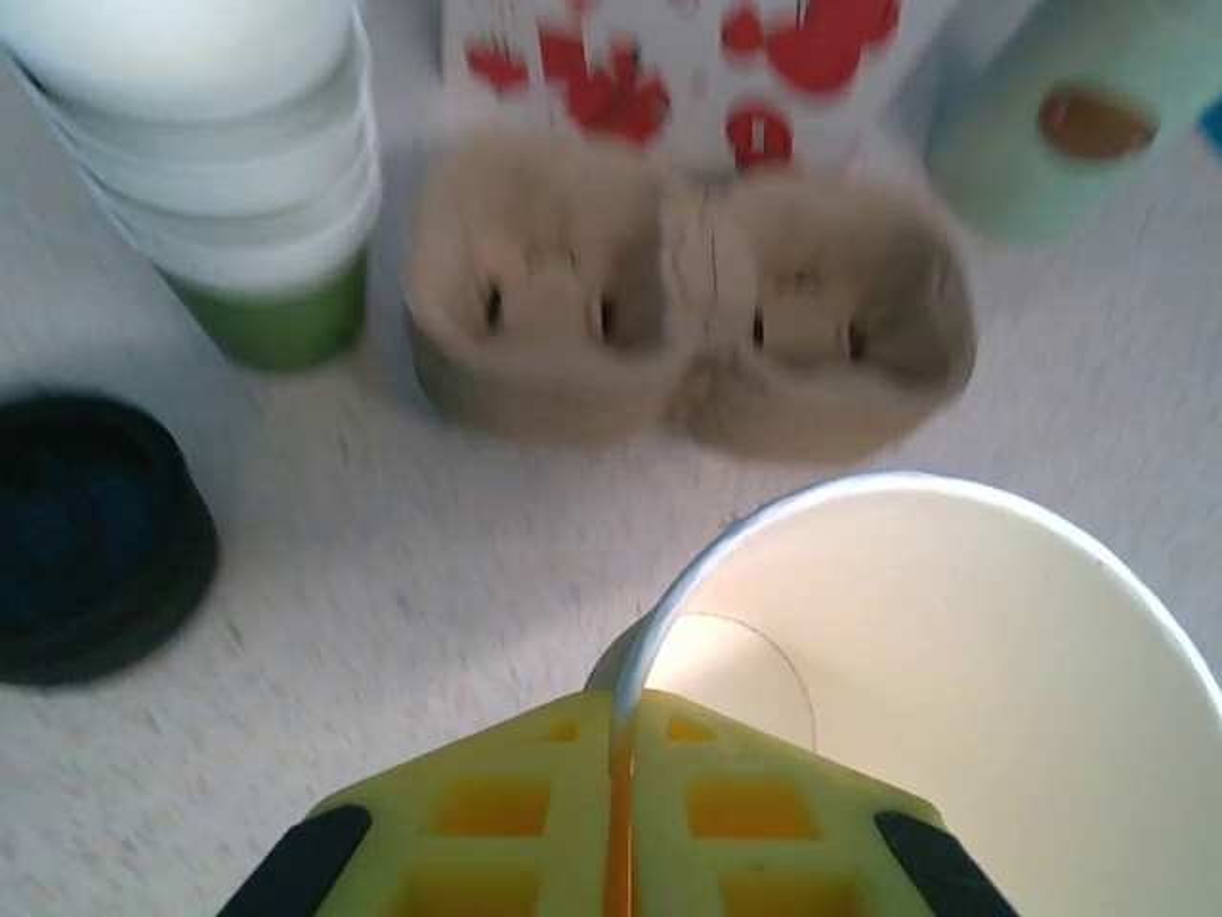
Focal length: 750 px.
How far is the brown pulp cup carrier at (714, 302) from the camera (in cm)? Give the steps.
True span ≈ 21.0 cm
Edges: (408, 268), (975, 331)
Span in the image = √((975 − 408)² + (331 − 268)²) = 570 px
Depth = focal length × true span / span in the image = 750 × 21.0 / 570 = 27.6 cm
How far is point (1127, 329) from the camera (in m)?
0.455
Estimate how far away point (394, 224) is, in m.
0.371
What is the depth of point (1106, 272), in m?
0.470
